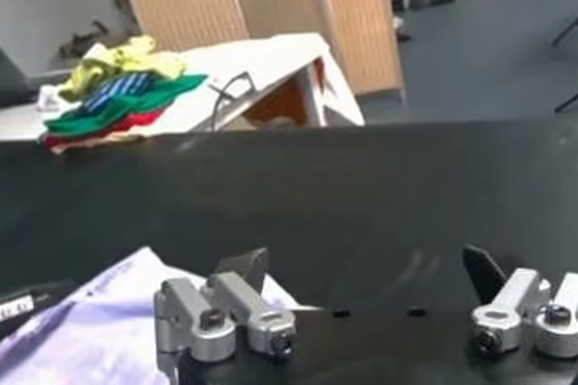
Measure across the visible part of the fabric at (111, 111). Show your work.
Real size ≈ 31.6 cm
Edges: (50, 134), (204, 77)
Size in the image = √((204 - 50)² + (134 - 77)²) = 164 px
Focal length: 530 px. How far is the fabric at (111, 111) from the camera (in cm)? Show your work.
Depth = focal length × real size / size in the image = 530 × 31.6 / 164 = 102.1 cm
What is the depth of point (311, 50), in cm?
129.4
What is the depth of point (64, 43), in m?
3.93
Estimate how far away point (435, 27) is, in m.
4.21
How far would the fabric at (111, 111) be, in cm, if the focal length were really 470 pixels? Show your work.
Depth = focal length × real size / size in the image = 470 × 31.6 / 164 = 90.6 cm
